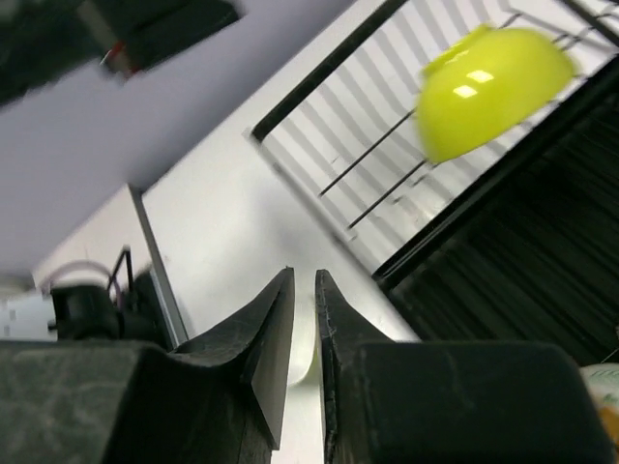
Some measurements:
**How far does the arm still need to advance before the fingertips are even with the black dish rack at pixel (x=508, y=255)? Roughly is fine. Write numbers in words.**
one hundred thirty-two millimetres

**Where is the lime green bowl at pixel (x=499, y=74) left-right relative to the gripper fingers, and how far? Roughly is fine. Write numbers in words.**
right by one hundred thirteen millimetres

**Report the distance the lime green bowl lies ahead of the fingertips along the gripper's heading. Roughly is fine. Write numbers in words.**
one hundred thirty-six millimetres

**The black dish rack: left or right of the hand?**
right

